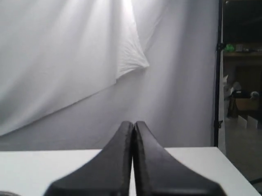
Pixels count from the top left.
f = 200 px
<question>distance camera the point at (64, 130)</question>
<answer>Approx. 119.5 cm</answer>
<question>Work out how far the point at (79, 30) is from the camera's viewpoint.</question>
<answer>Approx. 107.8 cm</answer>
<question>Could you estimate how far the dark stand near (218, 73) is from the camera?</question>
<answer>Approx. 106.1 cm</answer>
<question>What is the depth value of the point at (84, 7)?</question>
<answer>Approx. 106.0 cm</answer>
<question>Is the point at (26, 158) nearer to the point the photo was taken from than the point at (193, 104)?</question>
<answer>Yes</answer>
